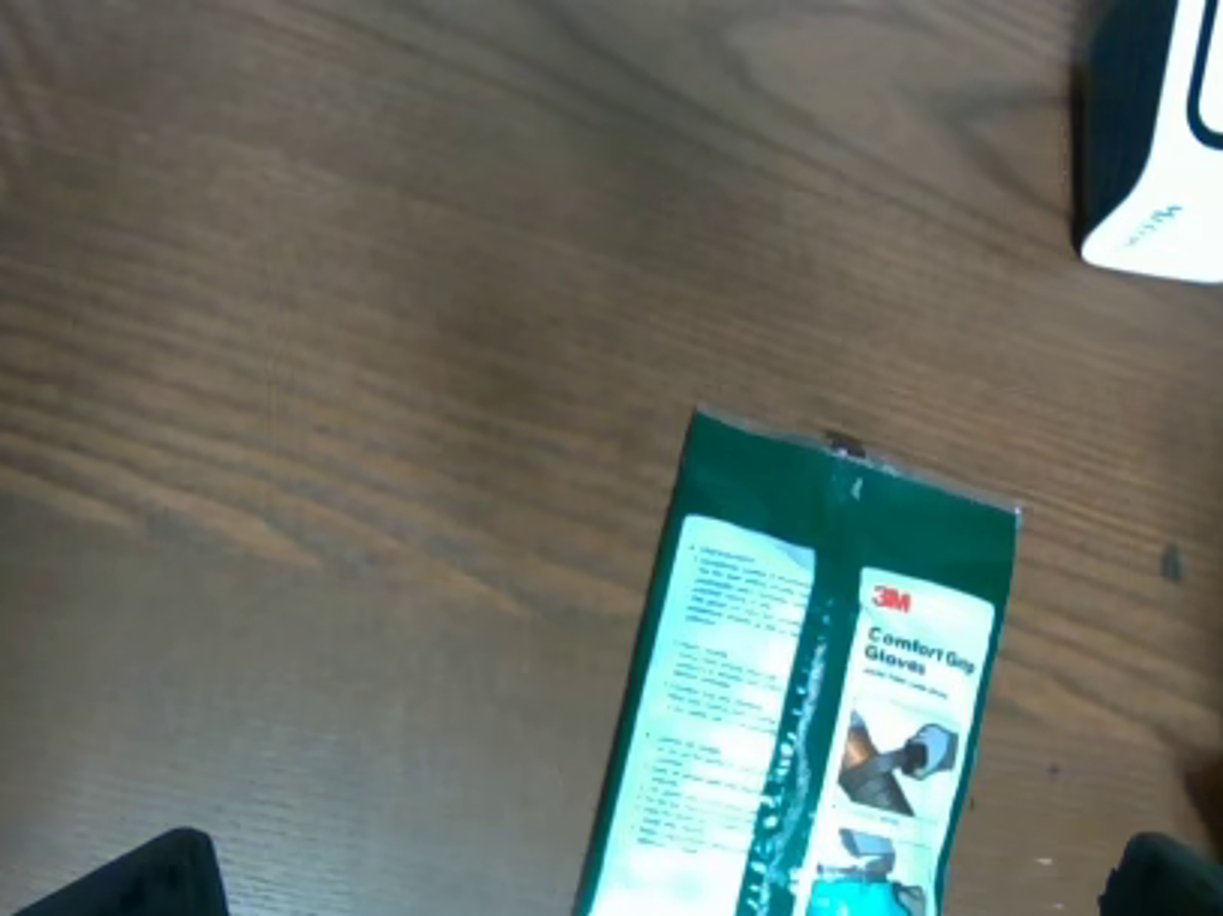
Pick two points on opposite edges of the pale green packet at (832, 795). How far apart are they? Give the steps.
Actual span ≈ 13.0 cm
Edges: (616, 744), (952, 824)
Span in the image = √((952 - 616)² + (824 - 744)²) = 345 px
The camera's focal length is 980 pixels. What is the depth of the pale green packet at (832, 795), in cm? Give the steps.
Distance from the camera = focal length × actual span / span in the image = 980 × 13.0 / 345 = 36.9 cm
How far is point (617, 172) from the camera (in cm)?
38.6
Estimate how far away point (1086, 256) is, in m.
0.43
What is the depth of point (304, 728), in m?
0.33
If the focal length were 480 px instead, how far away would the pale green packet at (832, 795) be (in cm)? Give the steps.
Distance from the camera = focal length × actual span / span in the image = 480 × 13.0 / 345 = 18.1 cm
